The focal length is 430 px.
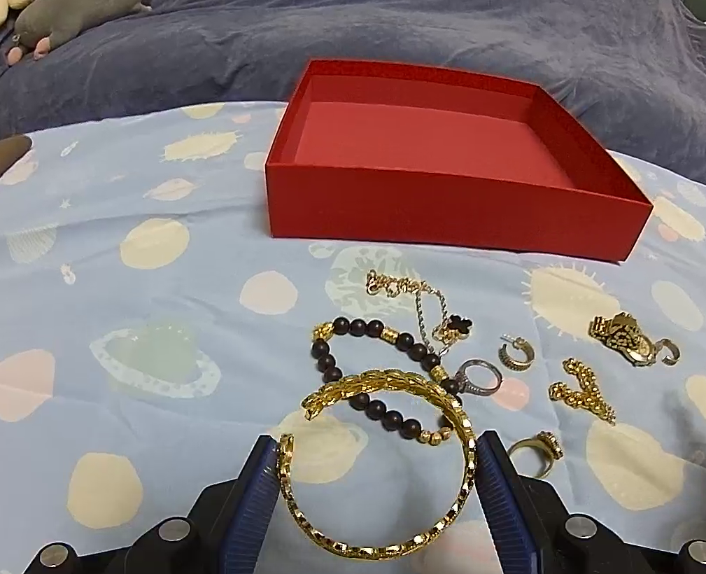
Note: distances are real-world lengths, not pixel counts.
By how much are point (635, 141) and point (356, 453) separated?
3.152ft

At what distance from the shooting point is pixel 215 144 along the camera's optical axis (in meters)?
0.344

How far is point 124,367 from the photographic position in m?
0.181

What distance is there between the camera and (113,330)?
19.7 centimetres

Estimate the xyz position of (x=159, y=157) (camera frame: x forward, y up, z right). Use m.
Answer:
(0.328, 0.111, -0.162)

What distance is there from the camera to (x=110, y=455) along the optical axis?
149 millimetres

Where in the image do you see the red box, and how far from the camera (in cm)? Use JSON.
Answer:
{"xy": [447, 203], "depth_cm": 23.6}

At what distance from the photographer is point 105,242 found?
0.804 ft

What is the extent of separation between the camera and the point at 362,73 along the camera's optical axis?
0.401 metres

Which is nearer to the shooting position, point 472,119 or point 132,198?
point 132,198

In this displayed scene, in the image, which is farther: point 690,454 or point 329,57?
point 329,57

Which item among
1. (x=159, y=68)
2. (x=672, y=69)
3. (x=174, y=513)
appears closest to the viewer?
(x=174, y=513)

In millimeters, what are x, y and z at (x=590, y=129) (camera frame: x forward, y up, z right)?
(777, 348, 492)

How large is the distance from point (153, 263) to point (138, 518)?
5.73 inches

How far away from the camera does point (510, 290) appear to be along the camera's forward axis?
231 millimetres

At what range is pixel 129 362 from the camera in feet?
0.601

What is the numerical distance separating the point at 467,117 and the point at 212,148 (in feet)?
0.838

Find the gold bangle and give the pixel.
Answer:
[378, 483]

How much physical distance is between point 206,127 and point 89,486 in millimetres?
326
